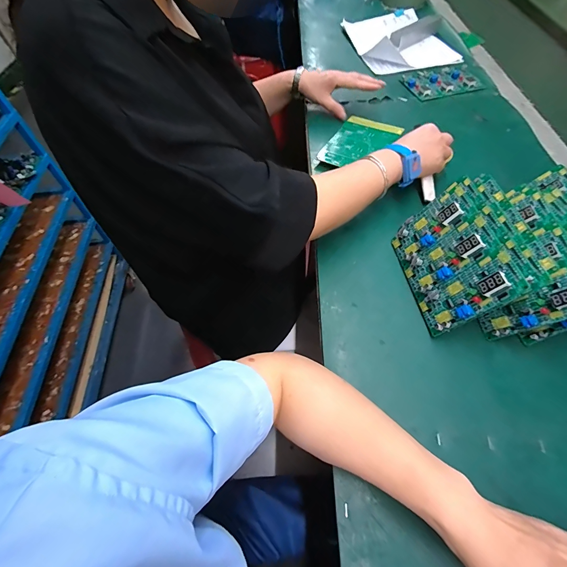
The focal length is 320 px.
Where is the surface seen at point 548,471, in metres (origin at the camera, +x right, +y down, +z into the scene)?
(0.242, 0.171, 0.288)

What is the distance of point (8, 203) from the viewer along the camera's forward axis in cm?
72.6

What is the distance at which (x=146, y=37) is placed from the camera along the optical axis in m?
0.314

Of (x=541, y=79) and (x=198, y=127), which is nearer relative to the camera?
(x=198, y=127)

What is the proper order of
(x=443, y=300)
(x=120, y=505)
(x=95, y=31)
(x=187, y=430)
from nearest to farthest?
(x=120, y=505), (x=187, y=430), (x=95, y=31), (x=443, y=300)

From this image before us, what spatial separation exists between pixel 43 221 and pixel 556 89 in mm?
1542

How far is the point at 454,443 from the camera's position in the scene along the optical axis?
30.2 cm

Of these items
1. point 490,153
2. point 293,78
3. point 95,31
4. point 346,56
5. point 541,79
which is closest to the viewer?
point 95,31

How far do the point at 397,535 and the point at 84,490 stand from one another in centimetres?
25.2

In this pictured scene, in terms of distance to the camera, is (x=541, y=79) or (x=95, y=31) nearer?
(x=95, y=31)

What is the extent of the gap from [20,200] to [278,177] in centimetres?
72.7

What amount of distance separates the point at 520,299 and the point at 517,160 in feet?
1.005

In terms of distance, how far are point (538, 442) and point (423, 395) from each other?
0.350ft

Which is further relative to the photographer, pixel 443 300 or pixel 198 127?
pixel 443 300

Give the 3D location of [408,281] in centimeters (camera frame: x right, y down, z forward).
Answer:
(15.9, -0.3, 40.3)

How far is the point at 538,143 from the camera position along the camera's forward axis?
531mm

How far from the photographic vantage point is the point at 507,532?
0.223m

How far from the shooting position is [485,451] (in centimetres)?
29.7

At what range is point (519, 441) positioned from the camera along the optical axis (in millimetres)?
300

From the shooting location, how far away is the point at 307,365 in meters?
0.306

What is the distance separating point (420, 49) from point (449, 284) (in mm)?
737

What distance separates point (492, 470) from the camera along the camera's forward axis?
0.948 feet

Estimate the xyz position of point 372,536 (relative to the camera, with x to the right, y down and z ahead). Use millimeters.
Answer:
(75, 213, 266)
